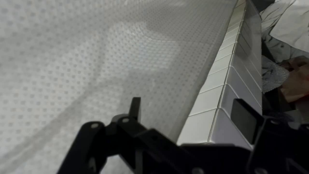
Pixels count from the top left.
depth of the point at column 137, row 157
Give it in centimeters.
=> About 9.8cm
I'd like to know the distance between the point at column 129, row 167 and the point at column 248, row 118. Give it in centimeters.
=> About 9.4cm
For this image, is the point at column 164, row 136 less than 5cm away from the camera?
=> No
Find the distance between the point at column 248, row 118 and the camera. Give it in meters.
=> About 0.135m
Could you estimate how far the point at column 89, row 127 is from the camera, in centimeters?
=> About 10.5cm
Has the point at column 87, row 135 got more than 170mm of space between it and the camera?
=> No
